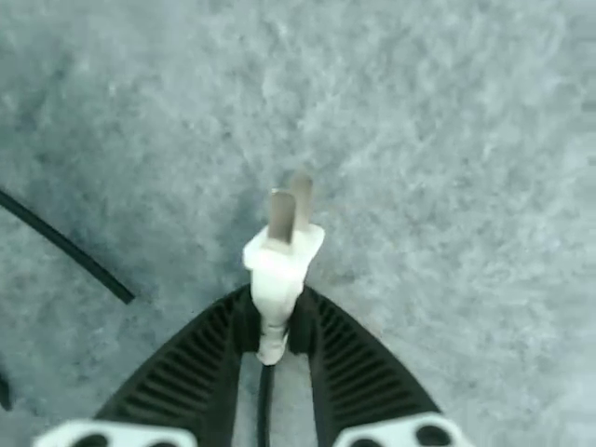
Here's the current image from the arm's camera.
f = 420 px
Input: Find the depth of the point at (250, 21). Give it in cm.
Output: 9.6 centimeters
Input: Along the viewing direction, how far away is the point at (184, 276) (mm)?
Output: 119 millimeters
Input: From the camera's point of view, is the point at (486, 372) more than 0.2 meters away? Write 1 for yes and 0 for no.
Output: 0
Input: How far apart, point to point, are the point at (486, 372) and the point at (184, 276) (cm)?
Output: 8.9 centimeters
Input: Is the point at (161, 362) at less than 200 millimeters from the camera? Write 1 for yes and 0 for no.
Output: 1
